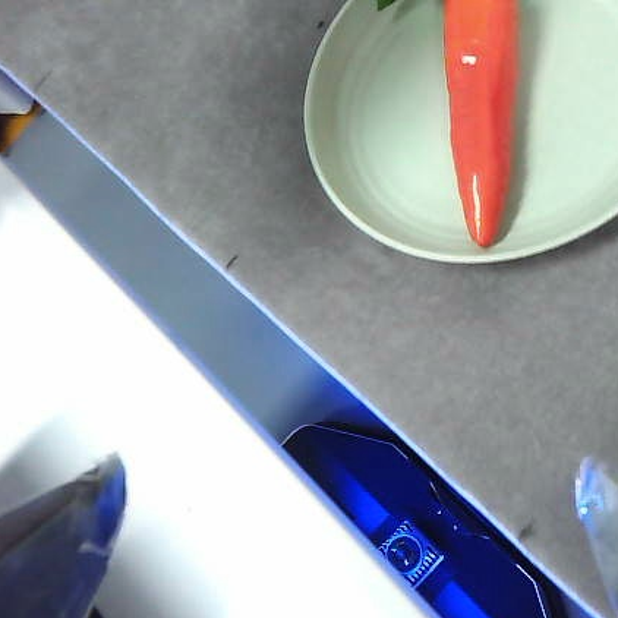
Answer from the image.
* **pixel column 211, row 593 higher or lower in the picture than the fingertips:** lower
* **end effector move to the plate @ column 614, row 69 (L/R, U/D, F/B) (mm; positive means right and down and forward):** [130, -83, 246]
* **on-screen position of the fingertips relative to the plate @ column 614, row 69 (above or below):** below
